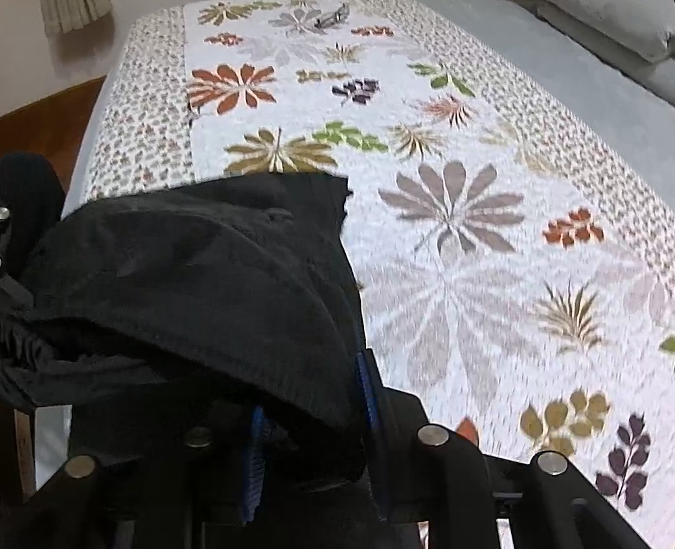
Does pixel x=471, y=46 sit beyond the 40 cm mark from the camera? yep
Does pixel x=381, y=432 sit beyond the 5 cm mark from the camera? yep
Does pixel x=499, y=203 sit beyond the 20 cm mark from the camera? yep
